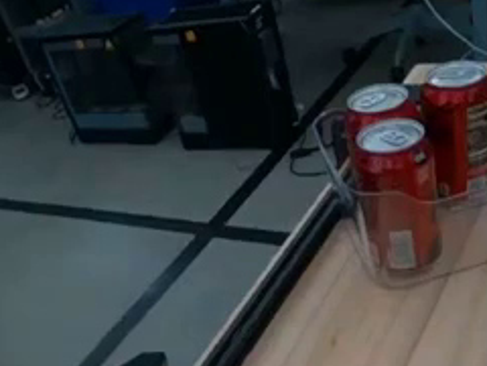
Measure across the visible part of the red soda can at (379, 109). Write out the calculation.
True size ≈ 6.2 cm
Endpoints: (346, 130), (406, 93)
Size in the image = sqrt((406 - 346)^2 + (130 - 93)^2) = 70 px
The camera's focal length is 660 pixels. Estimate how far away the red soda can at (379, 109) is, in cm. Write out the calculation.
Depth = focal length * true size / size in the image = 660 * 6.2 / 70 = 58.5 cm
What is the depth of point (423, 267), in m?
0.56
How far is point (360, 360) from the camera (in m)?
0.52
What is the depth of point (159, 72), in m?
2.93
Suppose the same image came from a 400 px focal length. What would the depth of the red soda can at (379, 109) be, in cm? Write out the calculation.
Depth = focal length * true size / size in the image = 400 * 6.2 / 70 = 35.4 cm
